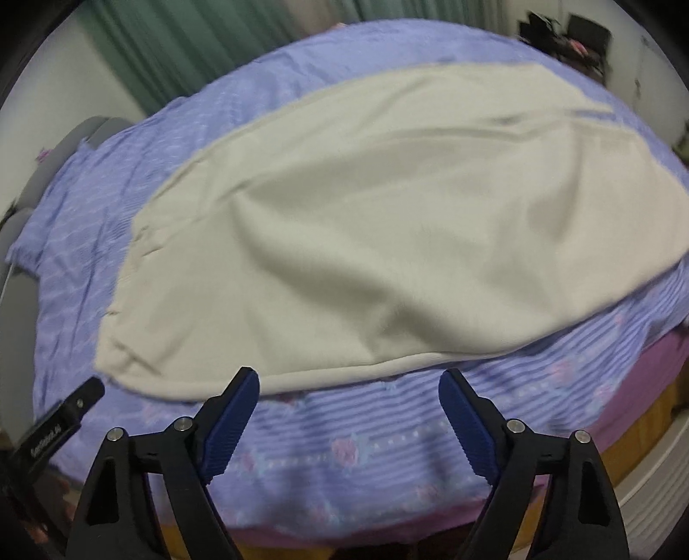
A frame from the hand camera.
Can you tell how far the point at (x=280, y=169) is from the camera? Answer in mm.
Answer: Roughly 244mm from the viewpoint.
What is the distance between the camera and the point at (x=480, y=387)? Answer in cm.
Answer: Close to 15.0cm.
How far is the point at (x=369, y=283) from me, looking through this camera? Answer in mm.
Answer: It's roughly 179mm from the lens.
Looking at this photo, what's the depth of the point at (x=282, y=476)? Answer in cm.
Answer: I'd say 16.3cm.
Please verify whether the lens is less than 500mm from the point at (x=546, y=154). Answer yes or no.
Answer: yes
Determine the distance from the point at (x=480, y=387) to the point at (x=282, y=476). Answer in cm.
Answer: 15.7cm or so.
